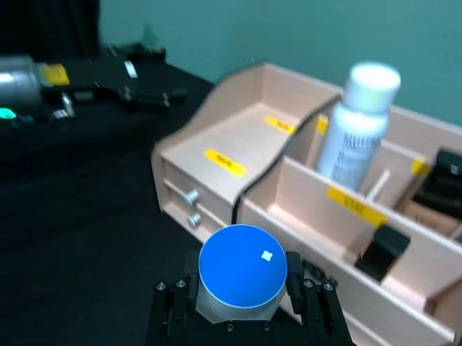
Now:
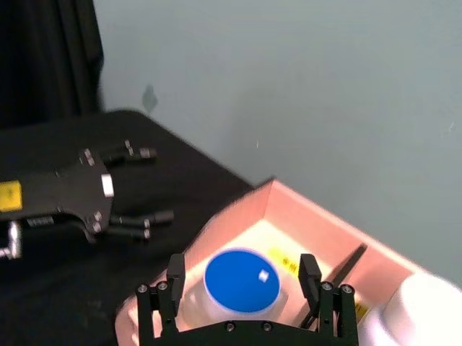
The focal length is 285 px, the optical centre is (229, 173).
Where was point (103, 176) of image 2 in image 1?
[126, 63]
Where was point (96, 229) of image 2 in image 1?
[128, 98]
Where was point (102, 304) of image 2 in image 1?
[136, 179]
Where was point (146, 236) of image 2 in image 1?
[167, 105]
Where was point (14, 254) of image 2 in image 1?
[70, 114]
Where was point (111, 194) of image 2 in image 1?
[135, 76]
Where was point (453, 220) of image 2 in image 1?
[420, 90]
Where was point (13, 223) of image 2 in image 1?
[64, 93]
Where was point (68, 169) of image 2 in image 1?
[98, 57]
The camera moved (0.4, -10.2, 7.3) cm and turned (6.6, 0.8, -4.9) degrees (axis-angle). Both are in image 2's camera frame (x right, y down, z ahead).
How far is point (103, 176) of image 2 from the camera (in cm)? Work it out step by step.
Match in image 1: (126, 63)
Lens distortion: small
Without the rotation = (126, 63) rotated by (-6.6, -0.8, 4.9) degrees = (134, 91)
Parallax in y = 91 - 176 = -85 px
Pixels from centre = 91 - 173 = -82 px
Depth = (focal length * move down - pixels from centre * move ahead) / parallax = (285 * (-10.2) - (-82) * 7.3) / (-85) = (-2907 - (-598.6)) / (-85) = -2308.4 / (-85) = 27.2 cm
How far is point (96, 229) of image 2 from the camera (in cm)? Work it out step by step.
Match in image 1: (128, 98)
Lens distortion: small
Without the rotation = (128, 98) rotated by (-6.6, -0.8, 4.9) degrees = (131, 124)
Parallax in y = 124 - 229 = -105 px
Pixels from centre = 124 - 173 = -49 px
Depth = (focal length * move down - pixels from centre * move ahead) / parallax = (285 * (-10.2) - (-49) * 7.3) / (-105) = (-2907 - (-357.7)) / (-105) = -2549.3 / (-105) = 24.3 cm
